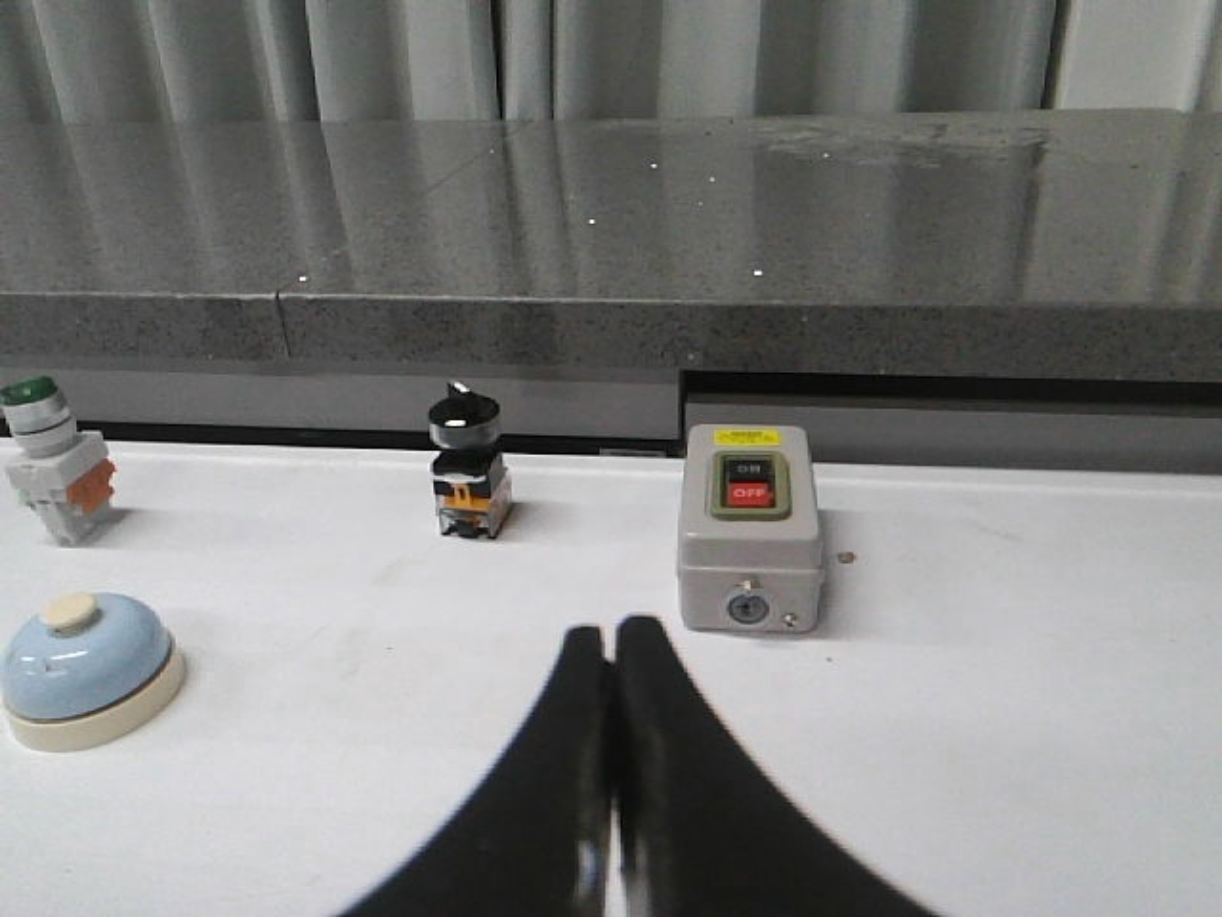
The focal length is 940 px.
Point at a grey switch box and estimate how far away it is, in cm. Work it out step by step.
Pixel: (749, 511)
Endpoints: (681, 527), (820, 530)
Size in pixels = sqrt((820 - 681)^2 + (530 - 527)^2) = 139 px
Actual size: about 5.6 cm
Depth = focal length * actual size / size in pixels = 940 * 5.6 / 139 = 37.9 cm
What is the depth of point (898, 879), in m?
0.293
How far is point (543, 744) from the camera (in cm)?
8.4
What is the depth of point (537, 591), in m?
0.432
